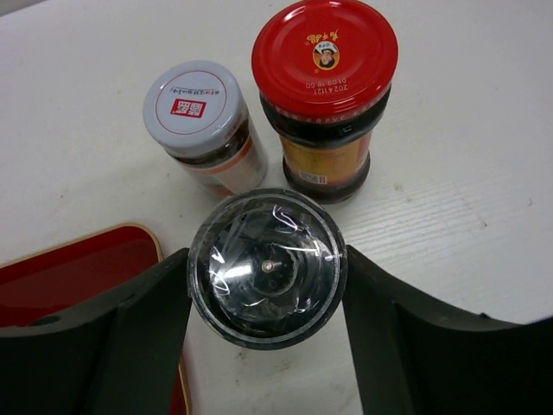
Find the depth of pixel (269, 135). Tell me briefly.
Roughly 29.4 centimetres from the viewpoint.

Give me the range from the camera to pixel (283, 335). Tell me briefly.
It's roughly 11.7 centimetres from the lens.

Is it pixel (268, 170) or pixel (278, 23) that's farther from the camera? Tell me briefly.
The farther one is pixel (268, 170).

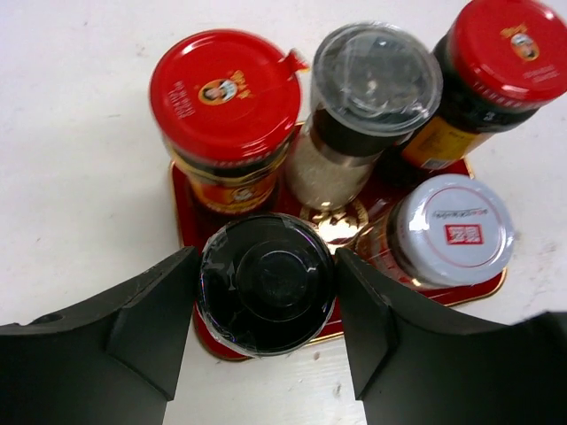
Find the depth of pixel (396, 400). Tell me briefly.
Roughly 7.8 centimetres from the viewpoint.

Give me the range from the camera to pixel (345, 397). Tell me briefly.
It's roughly 24.6 centimetres from the lens.

Is it pixel (108, 112) or pixel (282, 267) that's farther from the camera? Tell me briefly.
The farther one is pixel (108, 112).

